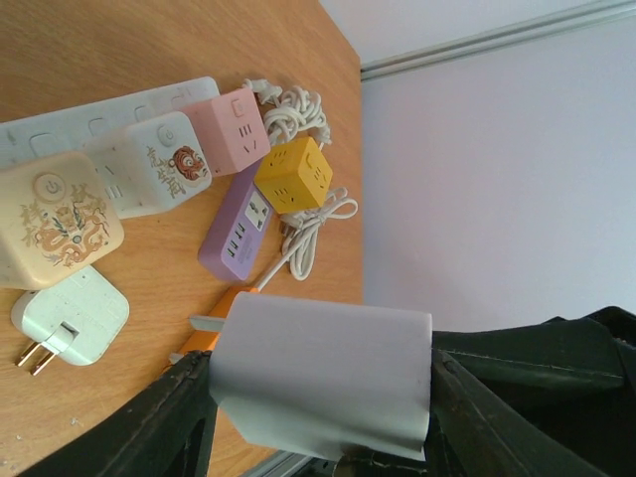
Estimate the camera's range to the metal prong located at (50, 357). (in cm)
25.7
how far the purple power strip located at (229, 250) from gripper fingers
(in cm)
30.2
What's the left-right separation from the fingertips to the metal prong located at (50, 357)? (in cm)
18.0 to the left
